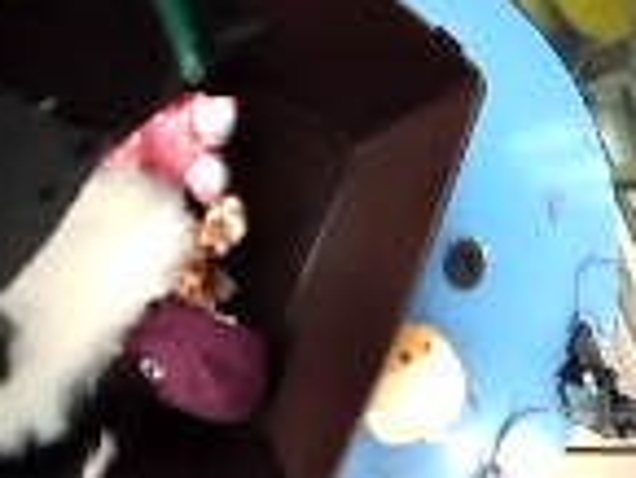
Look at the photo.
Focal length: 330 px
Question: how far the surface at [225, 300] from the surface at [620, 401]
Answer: Just about 660 mm.

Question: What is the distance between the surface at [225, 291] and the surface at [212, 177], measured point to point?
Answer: Close to 106 mm.

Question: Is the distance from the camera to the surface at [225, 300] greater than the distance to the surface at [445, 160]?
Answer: yes

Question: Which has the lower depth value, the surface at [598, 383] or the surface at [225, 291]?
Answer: The closer one is the surface at [225, 291].

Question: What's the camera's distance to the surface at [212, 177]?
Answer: It's 258 mm away.

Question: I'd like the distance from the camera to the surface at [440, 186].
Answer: Around 178 mm.

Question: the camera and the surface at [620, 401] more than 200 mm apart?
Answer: yes

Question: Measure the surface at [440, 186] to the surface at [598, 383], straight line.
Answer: It's about 529 mm.

